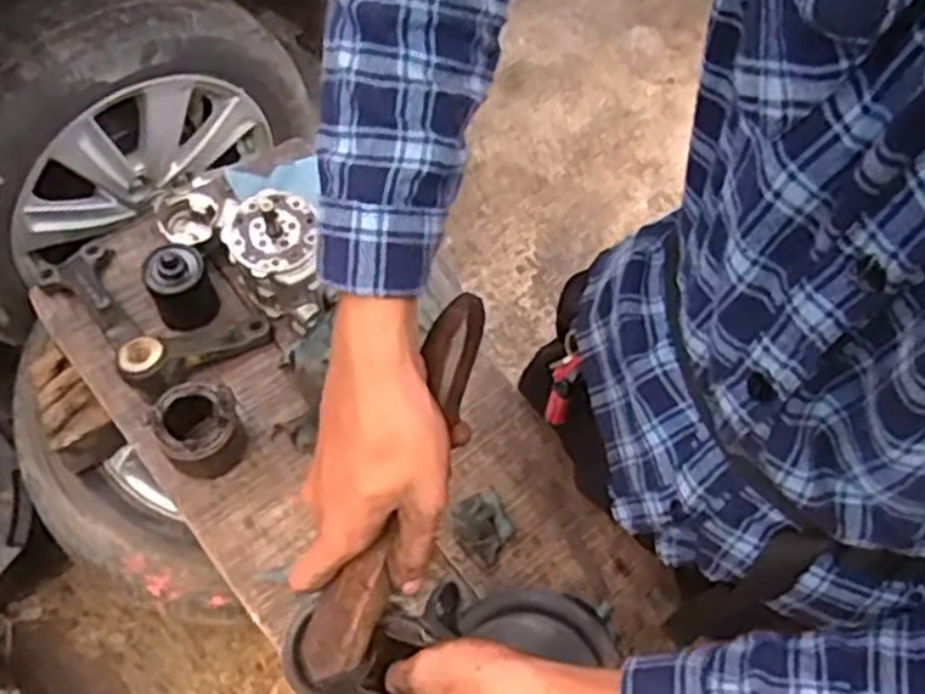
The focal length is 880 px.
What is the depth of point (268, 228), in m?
0.859
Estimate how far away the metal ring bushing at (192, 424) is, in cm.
83.1
